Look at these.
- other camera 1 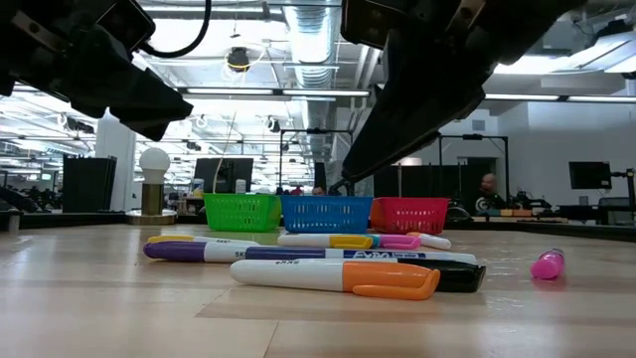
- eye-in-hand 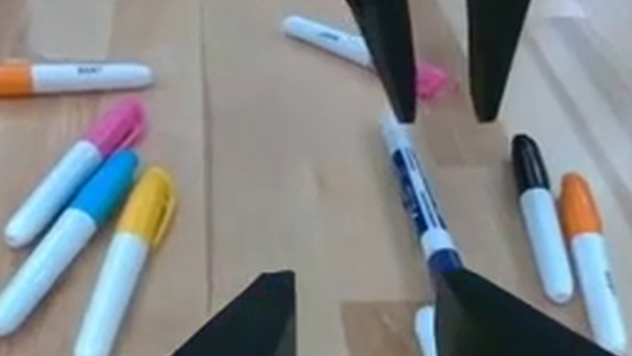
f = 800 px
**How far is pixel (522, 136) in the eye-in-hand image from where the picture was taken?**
0.339 meters

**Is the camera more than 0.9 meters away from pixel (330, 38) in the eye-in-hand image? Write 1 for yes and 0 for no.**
0

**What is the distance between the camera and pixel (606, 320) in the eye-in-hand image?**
0.265 meters

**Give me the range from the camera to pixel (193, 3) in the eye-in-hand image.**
0.415 meters

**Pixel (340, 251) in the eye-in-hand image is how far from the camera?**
0.287 meters

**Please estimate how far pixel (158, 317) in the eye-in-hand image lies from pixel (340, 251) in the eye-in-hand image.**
0.070 meters

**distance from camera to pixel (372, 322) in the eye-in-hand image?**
0.263 meters

